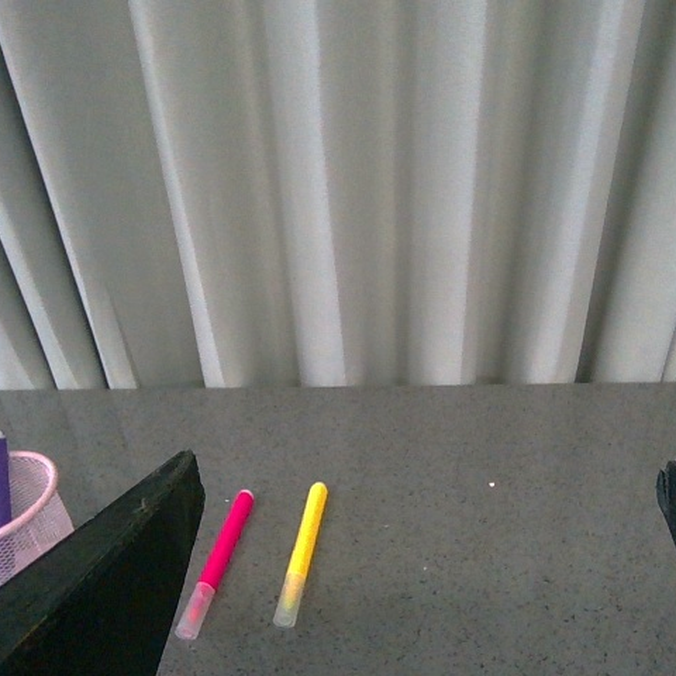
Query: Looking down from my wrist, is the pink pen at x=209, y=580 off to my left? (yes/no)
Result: yes
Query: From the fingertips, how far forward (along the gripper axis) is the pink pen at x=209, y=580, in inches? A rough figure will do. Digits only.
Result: 7
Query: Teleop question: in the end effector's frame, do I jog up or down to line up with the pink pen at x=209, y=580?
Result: down
